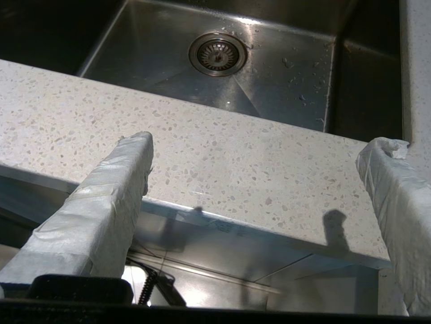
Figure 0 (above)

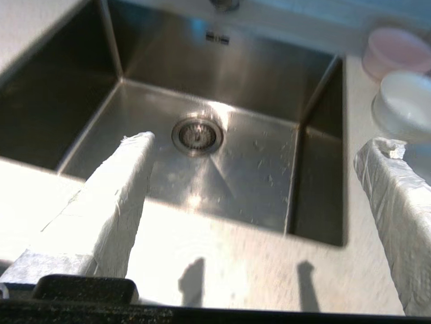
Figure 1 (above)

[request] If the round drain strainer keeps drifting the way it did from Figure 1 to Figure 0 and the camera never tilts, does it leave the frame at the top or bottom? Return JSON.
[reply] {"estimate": "top"}
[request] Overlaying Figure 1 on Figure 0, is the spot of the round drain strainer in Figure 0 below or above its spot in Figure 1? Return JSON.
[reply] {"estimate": "above"}
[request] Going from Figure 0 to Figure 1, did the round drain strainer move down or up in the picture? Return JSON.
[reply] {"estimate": "down"}
